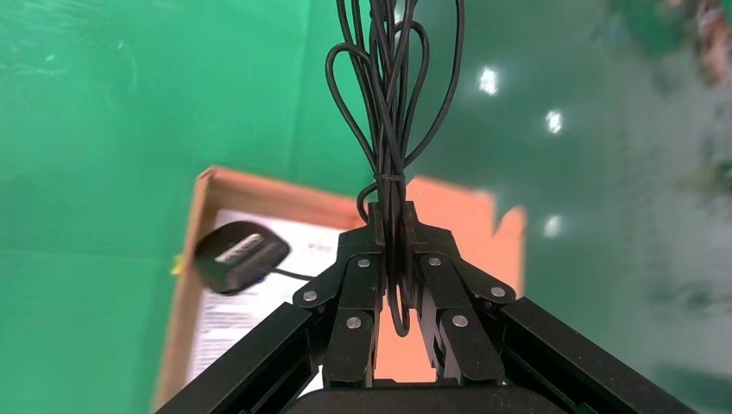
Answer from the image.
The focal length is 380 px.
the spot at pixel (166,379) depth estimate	29.5cm.
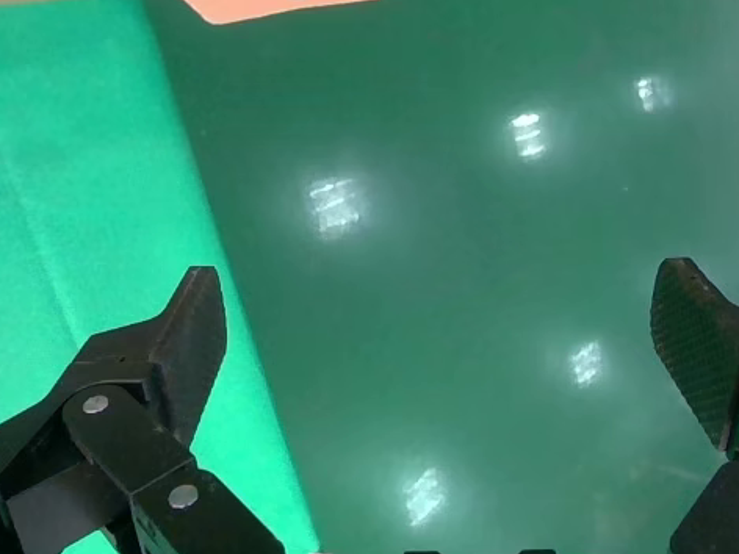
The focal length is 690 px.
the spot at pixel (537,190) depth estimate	60.2cm.
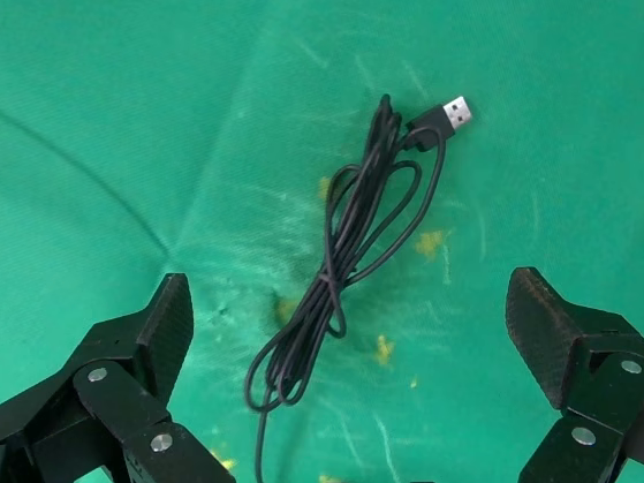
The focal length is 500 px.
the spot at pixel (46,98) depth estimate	21.0cm.
